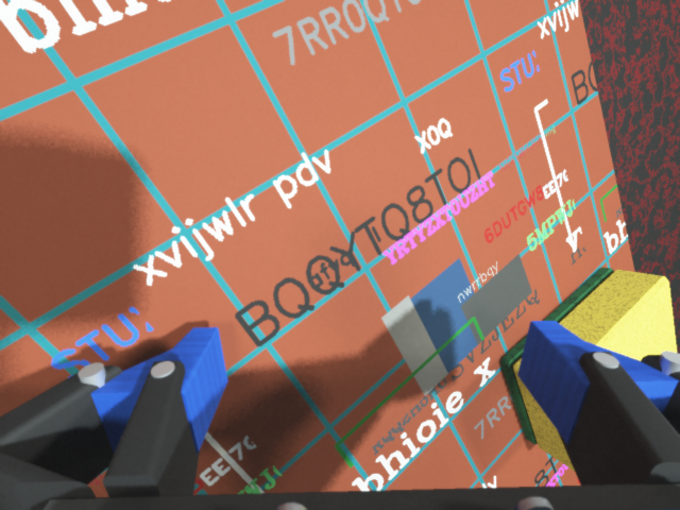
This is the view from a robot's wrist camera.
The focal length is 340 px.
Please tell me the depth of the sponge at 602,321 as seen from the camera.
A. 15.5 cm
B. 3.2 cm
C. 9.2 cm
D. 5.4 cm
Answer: A
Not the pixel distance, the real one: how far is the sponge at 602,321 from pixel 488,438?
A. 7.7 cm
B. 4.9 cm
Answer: A
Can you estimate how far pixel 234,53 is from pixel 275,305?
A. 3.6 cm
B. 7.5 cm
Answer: B
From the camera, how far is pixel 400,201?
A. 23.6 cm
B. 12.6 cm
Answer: B
